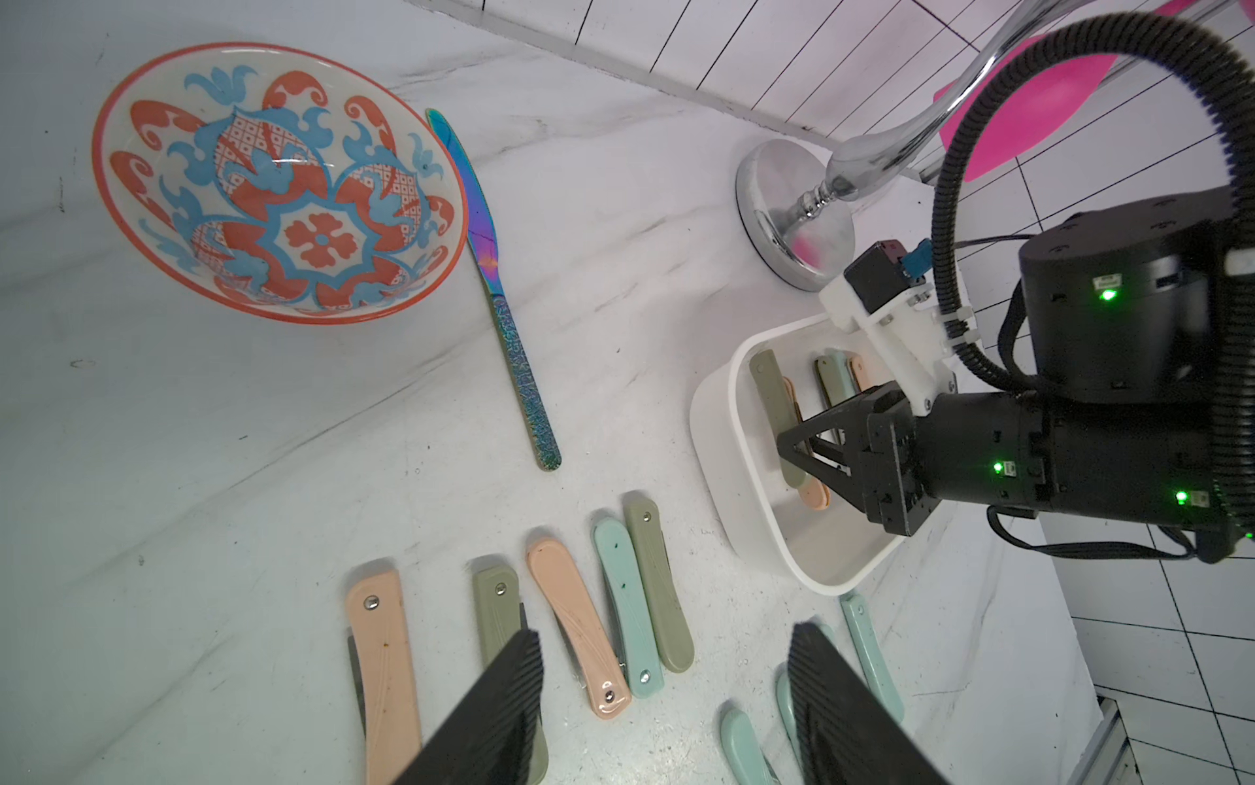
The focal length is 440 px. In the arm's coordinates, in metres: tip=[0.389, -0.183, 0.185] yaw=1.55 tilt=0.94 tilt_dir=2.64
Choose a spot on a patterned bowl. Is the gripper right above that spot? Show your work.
Patterned bowl: at (272, 184)
Where the gripper would land: (484, 594)
Error right in the picture ≈ -0.121 m
Error up in the picture ≈ 0.179 m
Picture right, in the arm's axes = (cos(yaw), sin(yaw)) = (cos(1.55), sin(1.55)) = (0.021, 1.000)
Picture up, in the arm's axes = (-sin(yaw), cos(yaw)) = (-1.000, 0.021)
Move = error right × picture right + error up × picture up = -0.121 × (0.021, 1.000) + 0.179 × (-1.000, 0.021) = (-0.182, -0.117) m
Goal = tip + move = (0.389, -0.183) + (-0.182, -0.117) = (0.207, -0.300) m
Length of the move = √((-0.182)² + (-0.117)²) = 0.216 m
Lined up (within 0.02 m)? 0.216 ≥ 0.02, so no
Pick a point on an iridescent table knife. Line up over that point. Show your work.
Iridescent table knife: at (501, 305)
Where the gripper would land: (484, 594)
Error right in the picture ≈ -0.006 m (measured parallel to the ground, though from here the point appears right of the landing spot)
Error up in the picture ≈ 0.153 m
Picture right, in the arm's axes = (cos(yaw), sin(yaw)) = (cos(1.55), sin(1.55)) = (0.021, 1.000)
Picture up, in the arm's axes = (-sin(yaw), cos(yaw)) = (-1.000, 0.021)
Move = error right × picture right + error up × picture up = -0.006 × (0.021, 1.000) + 0.153 × (-1.000, 0.021) = (-0.153, -0.003) m
Goal = tip + move = (0.389, -0.183) + (-0.153, -0.003) = (0.236, -0.186) m
Length of the move = √((-0.153)² + (-0.003)²) = 0.153 m
Lined up before the move (within 0.02 m)? 0.153 ≥ 0.02, so no
